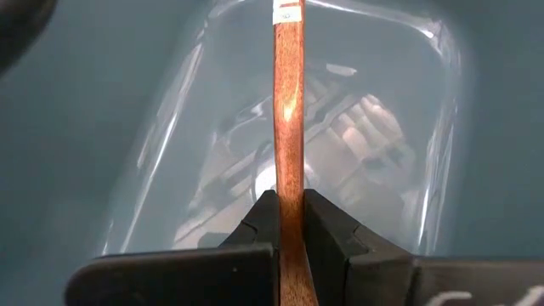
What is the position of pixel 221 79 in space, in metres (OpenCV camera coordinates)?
(-0.030, -0.044, 0.160)

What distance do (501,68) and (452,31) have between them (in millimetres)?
41

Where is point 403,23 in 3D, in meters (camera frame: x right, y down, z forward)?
(0.075, -0.076, 0.158)

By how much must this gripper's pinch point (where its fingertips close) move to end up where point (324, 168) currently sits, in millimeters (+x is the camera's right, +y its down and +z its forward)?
(16, -12, 33)

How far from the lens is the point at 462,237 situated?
0.414ft

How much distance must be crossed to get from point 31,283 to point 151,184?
60 millimetres

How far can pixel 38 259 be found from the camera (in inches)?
4.02

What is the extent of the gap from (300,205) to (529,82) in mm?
106

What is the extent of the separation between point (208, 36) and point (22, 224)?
5.08 inches

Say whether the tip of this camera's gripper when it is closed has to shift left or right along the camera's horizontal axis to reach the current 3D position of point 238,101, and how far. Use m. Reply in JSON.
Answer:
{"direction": "left", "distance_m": 0.030}

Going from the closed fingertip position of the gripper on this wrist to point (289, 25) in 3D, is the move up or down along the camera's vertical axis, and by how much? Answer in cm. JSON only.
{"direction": "up", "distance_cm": 6.6}

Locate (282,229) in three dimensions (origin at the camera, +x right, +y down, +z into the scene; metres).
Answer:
(0.002, 0.019, 0.072)

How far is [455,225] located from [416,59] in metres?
0.09

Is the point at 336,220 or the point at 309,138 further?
the point at 309,138

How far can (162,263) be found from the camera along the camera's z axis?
35 millimetres

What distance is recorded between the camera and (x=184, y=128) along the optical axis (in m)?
0.15

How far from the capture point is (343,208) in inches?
5.39

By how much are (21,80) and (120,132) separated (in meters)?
0.05

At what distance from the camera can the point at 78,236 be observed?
0.12 metres

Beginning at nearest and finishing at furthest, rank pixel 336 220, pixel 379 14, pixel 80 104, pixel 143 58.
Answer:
pixel 336 220
pixel 80 104
pixel 143 58
pixel 379 14

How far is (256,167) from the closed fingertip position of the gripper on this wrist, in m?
0.04

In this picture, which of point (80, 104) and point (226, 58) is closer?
point (80, 104)

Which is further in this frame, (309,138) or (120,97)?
(309,138)

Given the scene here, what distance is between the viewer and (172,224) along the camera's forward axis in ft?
0.46

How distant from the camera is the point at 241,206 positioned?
0.463 feet

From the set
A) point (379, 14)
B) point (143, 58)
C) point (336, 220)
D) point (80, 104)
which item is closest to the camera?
point (336, 220)

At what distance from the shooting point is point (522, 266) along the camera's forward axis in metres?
0.04
